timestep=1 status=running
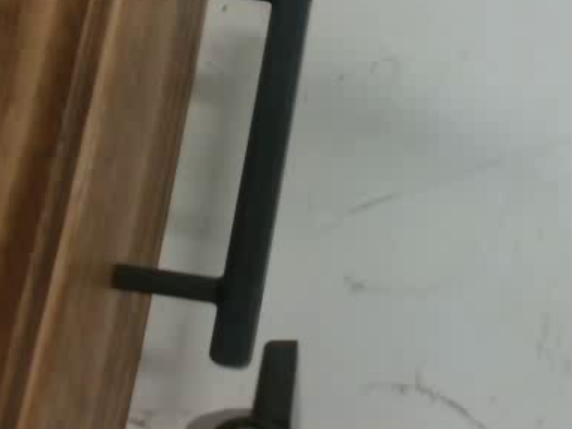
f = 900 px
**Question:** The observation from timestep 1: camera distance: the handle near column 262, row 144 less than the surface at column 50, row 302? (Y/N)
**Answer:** N.

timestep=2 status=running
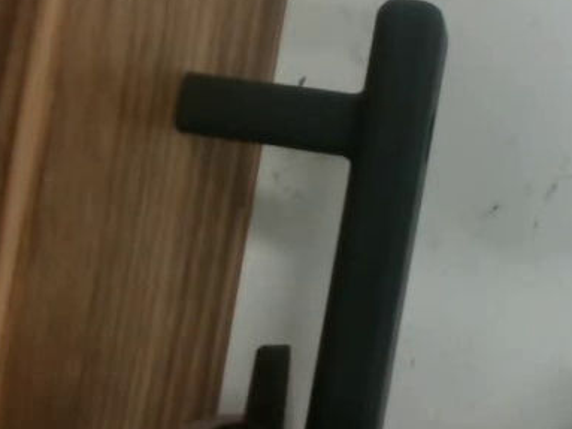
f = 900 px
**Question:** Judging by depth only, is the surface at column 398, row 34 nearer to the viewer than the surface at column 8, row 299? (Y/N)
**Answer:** N.

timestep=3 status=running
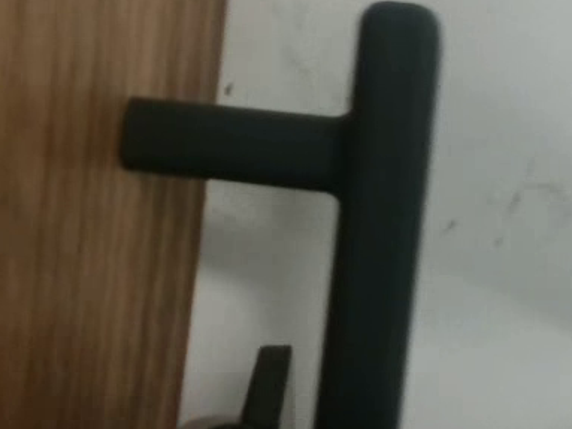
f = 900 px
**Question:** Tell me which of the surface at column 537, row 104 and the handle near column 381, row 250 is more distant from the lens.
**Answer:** The surface at column 537, row 104.

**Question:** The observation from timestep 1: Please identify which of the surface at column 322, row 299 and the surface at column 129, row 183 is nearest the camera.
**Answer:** The surface at column 129, row 183.

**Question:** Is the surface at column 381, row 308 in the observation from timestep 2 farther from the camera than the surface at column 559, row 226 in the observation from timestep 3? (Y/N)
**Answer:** N.

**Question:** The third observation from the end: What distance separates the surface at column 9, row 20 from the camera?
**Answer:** 11.4 inches.

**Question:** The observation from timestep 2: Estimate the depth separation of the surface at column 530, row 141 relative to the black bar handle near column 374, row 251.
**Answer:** 2.5 inches.

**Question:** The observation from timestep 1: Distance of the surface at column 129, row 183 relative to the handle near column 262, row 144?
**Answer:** 2.0 inches.

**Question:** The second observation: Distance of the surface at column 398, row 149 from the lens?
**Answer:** 7.2 inches.

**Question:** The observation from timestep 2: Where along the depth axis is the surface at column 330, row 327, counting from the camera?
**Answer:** 7.3 inches.

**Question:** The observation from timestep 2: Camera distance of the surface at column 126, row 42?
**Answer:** 6.8 inches.

